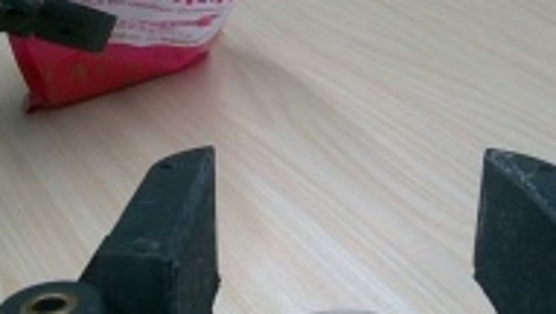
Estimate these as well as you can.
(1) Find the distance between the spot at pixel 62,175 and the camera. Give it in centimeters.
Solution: 36.1 cm.
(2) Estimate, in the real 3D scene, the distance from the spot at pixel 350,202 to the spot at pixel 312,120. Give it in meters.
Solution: 0.073 m.
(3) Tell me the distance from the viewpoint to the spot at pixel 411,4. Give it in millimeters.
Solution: 502 mm.
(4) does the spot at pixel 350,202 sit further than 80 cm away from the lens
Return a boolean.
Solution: False
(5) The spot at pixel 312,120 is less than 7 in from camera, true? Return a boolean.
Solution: False
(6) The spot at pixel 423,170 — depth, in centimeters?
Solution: 35.9 cm.
